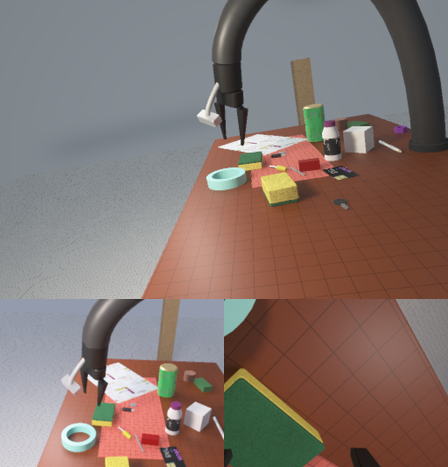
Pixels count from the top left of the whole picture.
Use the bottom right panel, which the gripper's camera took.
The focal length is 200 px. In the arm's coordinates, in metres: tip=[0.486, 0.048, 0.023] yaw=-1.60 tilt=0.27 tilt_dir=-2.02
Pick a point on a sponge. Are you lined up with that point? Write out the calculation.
Sponge: pixel (253, 430)
Going straight down, the gripper lands at: (275, 386)
Error right in the image: about -0.022 m
Error up in the image: about -0.024 m
Image right, in the arm's axes = (cos(yaw), sin(yaw)) = (cos(-1.60), sin(-1.60)) = (-0.029, -1.000)
Image up, in the arm's axes = (-sin(yaw), cos(yaw)) = (1.000, -0.029)
Move = error right * image right + error up * image up = -0.022 * (-0.029, -1.000) + (-0.024) * (1.000, -0.029) = (-0.023, 0.023) m
Goal = tip + move = (0.486, 0.048) + (-0.023, 0.023) = (0.463, 0.071) m
Length of the move = sqrt((-0.023)^2 + 0.023^2) = 0.033 m
Lined up (within 0.02 m)? 0.033 >= 0.02, so no
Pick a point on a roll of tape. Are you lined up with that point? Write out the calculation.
Roll of tape: pixel (225, 315)
Going straight down, the gripper lands at: (275, 386)
Error right in the image: about -0.027 m
Error up in the image: about 0.061 m
Image right, in the arm's axes = (cos(yaw), sin(yaw)) = (cos(-1.60), sin(-1.60)) = (-0.029, -1.000)
Image up, in the arm's axes = (-sin(yaw), cos(yaw)) = (1.000, -0.029)
Move = error right * image right + error up * image up = -0.027 * (-0.029, -1.000) + 0.061 * (1.000, -0.029) = (0.062, 0.025) m
Goal = tip + move = (0.486, 0.048) + (0.062, 0.025) = (0.548, 0.073) m
Length of the move = sqrt(0.062^2 + 0.025^2) = 0.067 m
Lined up (within 0.02 m)? 0.067 >= 0.02, so no
